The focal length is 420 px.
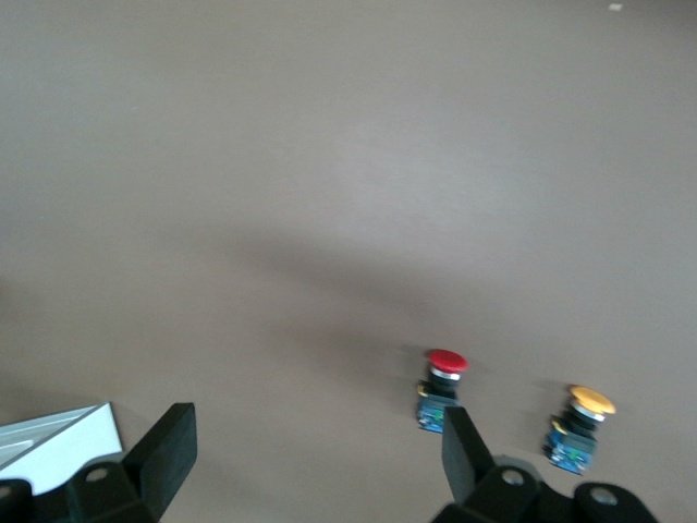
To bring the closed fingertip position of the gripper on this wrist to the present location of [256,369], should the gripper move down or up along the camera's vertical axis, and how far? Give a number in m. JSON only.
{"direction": "down", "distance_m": 0.058}

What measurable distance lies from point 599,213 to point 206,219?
40.0cm

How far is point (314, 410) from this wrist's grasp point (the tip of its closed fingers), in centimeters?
31.8

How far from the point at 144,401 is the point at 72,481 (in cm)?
43.1

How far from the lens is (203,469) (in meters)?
0.486

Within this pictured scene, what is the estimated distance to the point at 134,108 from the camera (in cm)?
44.5

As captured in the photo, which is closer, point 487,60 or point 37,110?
point 487,60

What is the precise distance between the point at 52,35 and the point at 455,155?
1.453ft

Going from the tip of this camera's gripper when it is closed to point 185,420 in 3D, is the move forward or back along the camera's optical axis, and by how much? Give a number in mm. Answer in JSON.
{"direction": "back", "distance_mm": 23}

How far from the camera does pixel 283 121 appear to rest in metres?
0.430

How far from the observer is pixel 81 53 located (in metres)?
0.444

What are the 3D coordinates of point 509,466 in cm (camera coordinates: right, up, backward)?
(4.1, -5.3, -10.9)

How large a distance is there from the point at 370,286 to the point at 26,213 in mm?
396

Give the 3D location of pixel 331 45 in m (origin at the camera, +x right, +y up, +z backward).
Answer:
(-0.019, 0.216, -0.416)

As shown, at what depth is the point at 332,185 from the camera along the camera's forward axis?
43.2cm

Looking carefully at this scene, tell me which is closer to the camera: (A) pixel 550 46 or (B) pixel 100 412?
(A) pixel 550 46

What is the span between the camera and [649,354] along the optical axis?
1.376 ft

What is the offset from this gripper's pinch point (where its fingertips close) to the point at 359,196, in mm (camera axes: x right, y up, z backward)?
(20, 128, -267)

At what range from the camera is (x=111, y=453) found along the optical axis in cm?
47.9

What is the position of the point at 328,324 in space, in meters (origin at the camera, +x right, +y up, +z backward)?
(-0.024, -0.065, -0.450)

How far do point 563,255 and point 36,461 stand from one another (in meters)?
0.548

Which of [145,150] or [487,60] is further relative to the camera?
[145,150]

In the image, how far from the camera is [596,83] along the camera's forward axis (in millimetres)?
395

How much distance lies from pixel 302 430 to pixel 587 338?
31.7cm

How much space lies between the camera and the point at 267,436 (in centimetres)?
47.3
